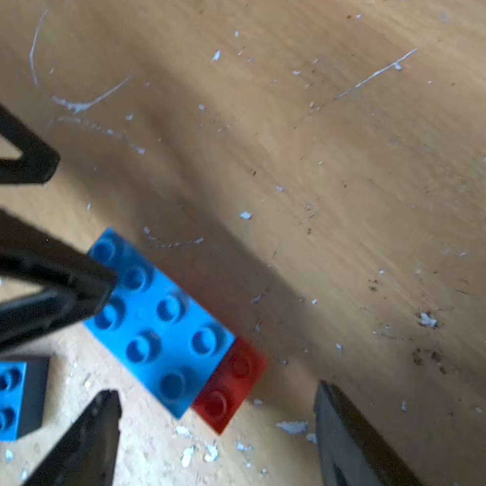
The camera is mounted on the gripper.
the light blue brick at (152, 325) in-plane gripper correction: 1.9 cm to the left, 0.7 cm up
the light blue brick at (152, 325) z distance from camera: 11.2 cm
